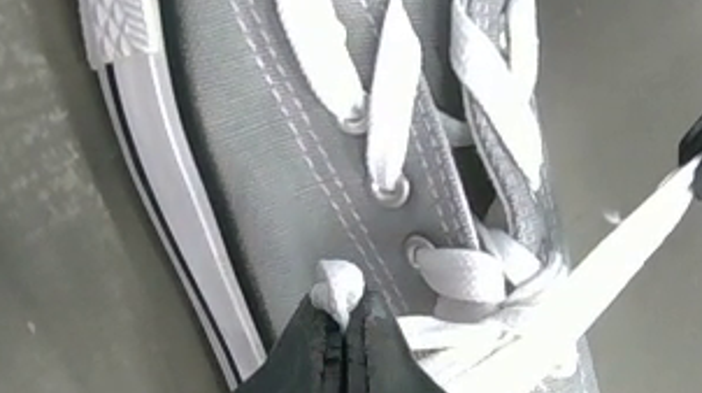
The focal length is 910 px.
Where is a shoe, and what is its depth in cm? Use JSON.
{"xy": [310, 8], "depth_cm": 16.6}
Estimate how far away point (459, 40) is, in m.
0.178
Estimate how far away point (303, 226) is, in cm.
18.3
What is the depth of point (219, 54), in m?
0.168
